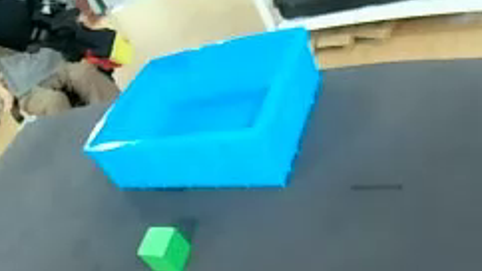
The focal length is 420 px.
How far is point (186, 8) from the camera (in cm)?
305.1
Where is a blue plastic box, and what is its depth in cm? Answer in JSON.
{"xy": [212, 116], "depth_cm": 50.2}
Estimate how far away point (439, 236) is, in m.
0.29
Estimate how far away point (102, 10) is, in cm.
389.1
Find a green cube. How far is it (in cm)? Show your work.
Location: (164, 248)
Edge pixels: (139, 244), (188, 254)
Size in pixels = √((188 - 139)² + (254 - 244)²) = 50 px
Real size ≈ 4.5 cm
Depth = focal length · real size / size in pixels = 420 · 4.5 / 50 = 37.8 cm
